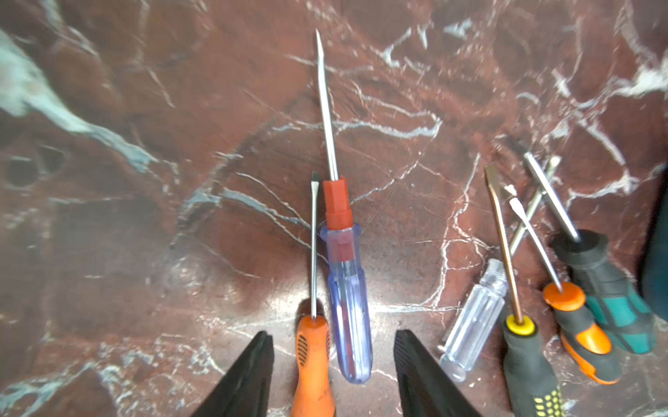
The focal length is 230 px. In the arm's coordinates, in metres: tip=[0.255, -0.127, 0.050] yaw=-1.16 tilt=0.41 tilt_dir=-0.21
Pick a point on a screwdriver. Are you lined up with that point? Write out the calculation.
Screwdriver: at (346, 281)
Going straight down, the gripper lands at: (317, 293)
Error right in the picture ≈ 0.013 m
Error up in the picture ≈ 0.011 m
Picture right, in the arm's axes = (cos(yaw), sin(yaw)) = (cos(-1.16), sin(-1.16)) = (0.399, -0.917)
Picture up, in the arm's axes = (-sin(yaw), cos(yaw)) = (0.917, 0.399)
Move = error right × picture right + error up × picture up = 0.013 × (0.399, -0.917) + 0.011 × (0.917, 0.399) = (0.015, -0.008) m
Goal = tip + move = (0.255, -0.127) + (0.015, -0.008) = (0.270, -0.135) m
Distance to move = √(0.015² + (-0.008)²) = 0.017 m
Lined up (within 0.02 m)? 0.017 < 0.02, so yes
